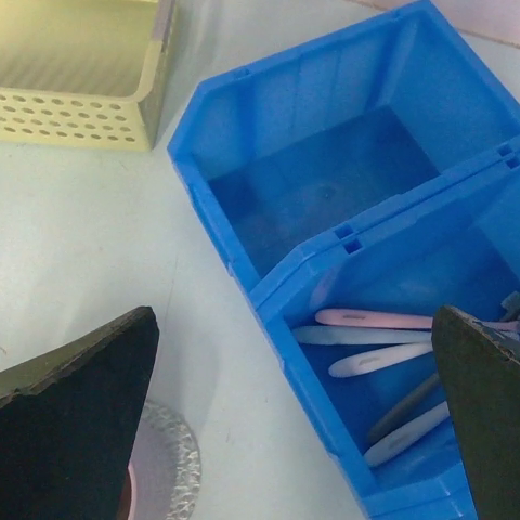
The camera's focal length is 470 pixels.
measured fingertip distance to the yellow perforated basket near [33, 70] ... 443 millimetres
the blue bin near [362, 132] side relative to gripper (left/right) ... Right
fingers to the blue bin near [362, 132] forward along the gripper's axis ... 299 millimetres
